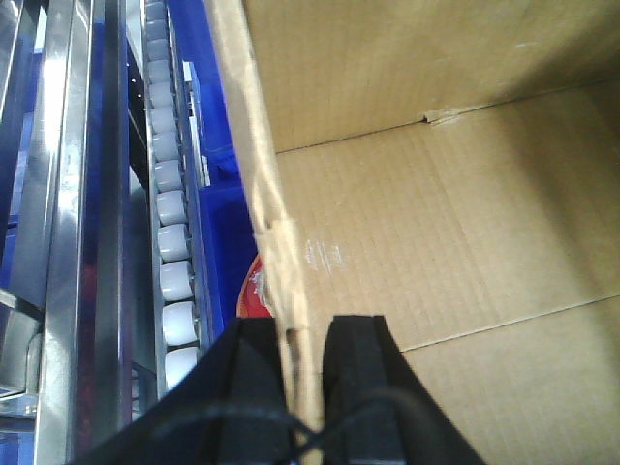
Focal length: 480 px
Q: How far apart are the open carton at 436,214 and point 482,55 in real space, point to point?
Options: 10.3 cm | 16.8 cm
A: 10.3 cm
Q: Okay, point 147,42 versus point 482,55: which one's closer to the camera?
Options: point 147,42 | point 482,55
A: point 482,55
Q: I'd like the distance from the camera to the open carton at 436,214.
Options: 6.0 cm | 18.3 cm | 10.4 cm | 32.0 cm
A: 32.0 cm
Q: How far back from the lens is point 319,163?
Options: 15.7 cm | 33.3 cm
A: 33.3 cm
